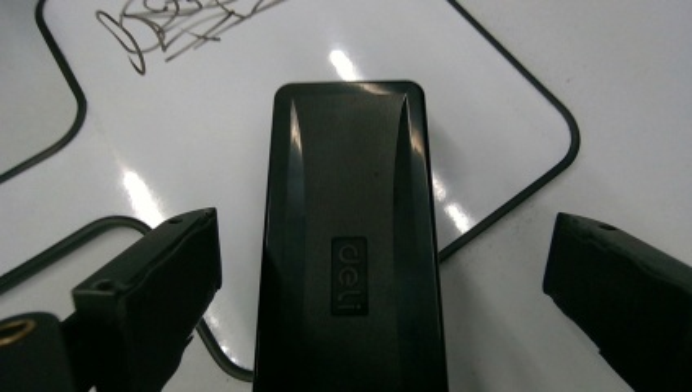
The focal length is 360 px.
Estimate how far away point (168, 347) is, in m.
0.07
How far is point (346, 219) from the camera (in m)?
0.10
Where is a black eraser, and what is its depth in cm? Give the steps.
Location: (351, 245)
Edges: (264, 237), (434, 235)
Apparent span = √((434 - 264)² + (237 - 235)²) = 170 px
True span ≈ 4.8 cm
Depth = focal length · true span / apparent span = 360 · 4.8 / 170 = 10.2 cm
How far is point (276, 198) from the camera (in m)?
0.10
